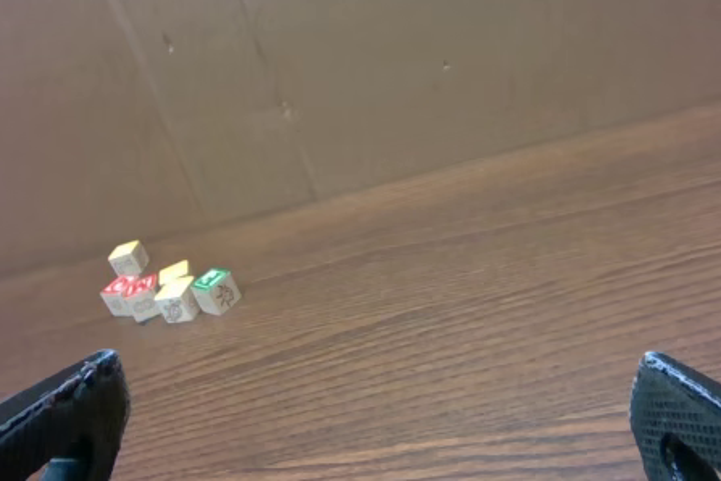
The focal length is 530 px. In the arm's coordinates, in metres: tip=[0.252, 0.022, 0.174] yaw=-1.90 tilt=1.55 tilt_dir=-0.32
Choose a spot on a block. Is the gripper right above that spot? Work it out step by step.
Block: pixel (216, 294)
Where the gripper would land: below the picture
Offset right in the picture: about -0.209 m
Offset up in the picture: about 0.318 m
Picture right, in the arm's axes = (cos(yaw), sin(yaw)) = (cos(-1.90), sin(-1.90)) = (-0.323, -0.946)
Picture up, in the arm's axes = (-sin(yaw), cos(yaw)) = (0.946, -0.323)
Move = offset right * picture right + offset up * picture up = -0.209 * (-0.323, -0.946) + 0.318 * (0.946, -0.323) = (0.368, 0.095) m
New position = tip + move = (0.252, 0.022) + (0.368, 0.095) = (0.620, 0.117) m
Length of the move = sqrt(0.368^2 + 0.095^2) = 0.380 m
Lined up (within 0.02 m)? 0.380 >= 0.02, so no
